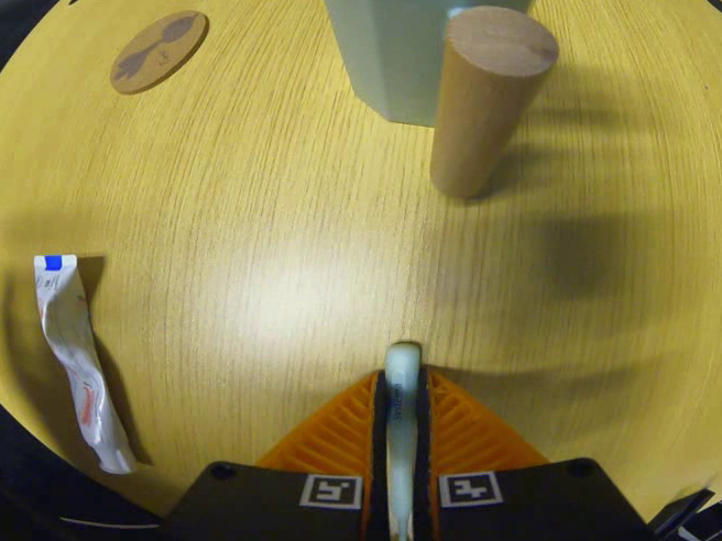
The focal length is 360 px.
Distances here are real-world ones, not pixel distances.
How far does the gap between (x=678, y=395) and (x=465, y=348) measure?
13.3cm

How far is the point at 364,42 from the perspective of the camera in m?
0.093

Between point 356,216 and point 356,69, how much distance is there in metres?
0.069

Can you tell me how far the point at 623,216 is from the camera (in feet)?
0.423

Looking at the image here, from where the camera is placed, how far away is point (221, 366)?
15.3cm

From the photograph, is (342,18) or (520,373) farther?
(520,373)

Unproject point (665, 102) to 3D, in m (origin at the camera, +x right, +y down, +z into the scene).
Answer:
(0.174, -0.105, 0.123)

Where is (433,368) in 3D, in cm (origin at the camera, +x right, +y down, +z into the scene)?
(2.9, 4.7, 13.9)

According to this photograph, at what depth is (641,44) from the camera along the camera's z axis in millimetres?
125

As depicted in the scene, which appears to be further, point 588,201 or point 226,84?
point 226,84

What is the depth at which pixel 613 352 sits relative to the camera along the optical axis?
128 millimetres

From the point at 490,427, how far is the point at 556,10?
0.252m

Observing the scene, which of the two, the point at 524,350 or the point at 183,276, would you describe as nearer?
the point at 524,350

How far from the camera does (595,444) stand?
0.412 ft

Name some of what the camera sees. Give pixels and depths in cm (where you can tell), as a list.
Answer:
- yellow wooden desktop (269, 245): 15.1 cm
- white toothpaste tube (77, 360)
- pale toothbrush (403, 420): 12.8 cm
- wooden peg handle (484, 102): 5.9 cm
- round brown coaster (159, 51): 16.7 cm
- pale blue cup (424, 2): 6.4 cm

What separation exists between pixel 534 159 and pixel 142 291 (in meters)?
0.206

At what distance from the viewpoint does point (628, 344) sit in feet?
0.415

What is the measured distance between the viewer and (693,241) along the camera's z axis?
0.398 ft
